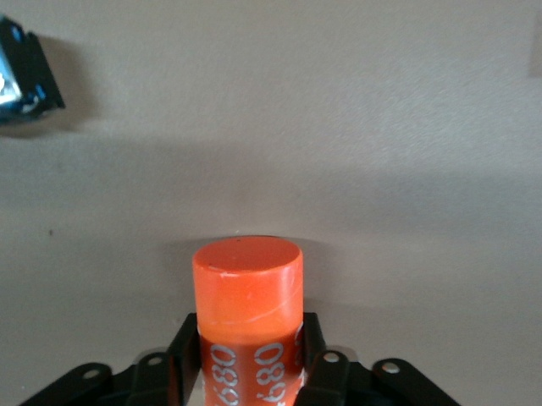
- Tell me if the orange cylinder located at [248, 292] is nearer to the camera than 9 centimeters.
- No.
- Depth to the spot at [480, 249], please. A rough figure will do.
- It's 0.17 meters away.
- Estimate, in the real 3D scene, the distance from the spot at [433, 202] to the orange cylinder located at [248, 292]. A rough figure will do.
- 0.10 meters
